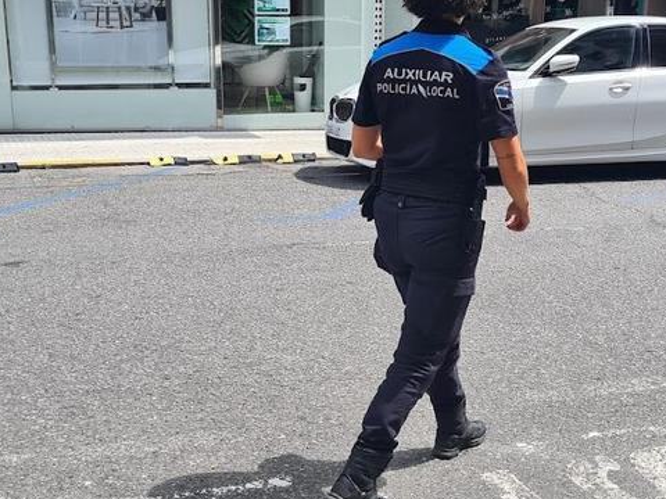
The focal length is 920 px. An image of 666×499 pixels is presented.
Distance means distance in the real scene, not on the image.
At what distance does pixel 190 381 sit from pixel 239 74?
9380mm

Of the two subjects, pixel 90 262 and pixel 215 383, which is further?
pixel 90 262

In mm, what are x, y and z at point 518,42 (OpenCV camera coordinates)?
(1988, -2228, 9775)

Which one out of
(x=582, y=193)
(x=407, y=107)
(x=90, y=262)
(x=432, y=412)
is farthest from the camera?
(x=582, y=193)

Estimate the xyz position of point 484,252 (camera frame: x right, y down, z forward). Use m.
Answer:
(1.12, 0.03, 6.75)

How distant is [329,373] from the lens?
14.8ft

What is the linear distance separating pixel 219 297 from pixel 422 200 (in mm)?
2750

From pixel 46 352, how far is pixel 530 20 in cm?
2625

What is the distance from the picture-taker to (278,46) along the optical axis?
43.3 feet

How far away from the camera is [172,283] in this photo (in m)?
5.94

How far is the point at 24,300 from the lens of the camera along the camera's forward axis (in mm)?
5607

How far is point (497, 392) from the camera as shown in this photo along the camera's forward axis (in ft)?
14.1

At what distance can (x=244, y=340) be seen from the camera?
16.2ft

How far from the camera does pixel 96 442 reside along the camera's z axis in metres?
3.80

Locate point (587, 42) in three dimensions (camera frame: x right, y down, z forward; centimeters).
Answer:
(262, -213, 931)

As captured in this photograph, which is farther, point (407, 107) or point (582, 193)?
point (582, 193)

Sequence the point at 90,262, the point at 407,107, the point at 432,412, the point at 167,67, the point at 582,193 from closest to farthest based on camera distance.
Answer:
the point at 407,107 → the point at 432,412 → the point at 90,262 → the point at 582,193 → the point at 167,67

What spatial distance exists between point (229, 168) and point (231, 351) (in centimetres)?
585

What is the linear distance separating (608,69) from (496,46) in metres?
1.41

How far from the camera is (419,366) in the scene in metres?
3.23

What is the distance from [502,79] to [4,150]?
9063 mm

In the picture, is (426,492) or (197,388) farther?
(197,388)

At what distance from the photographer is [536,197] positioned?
8.70 meters
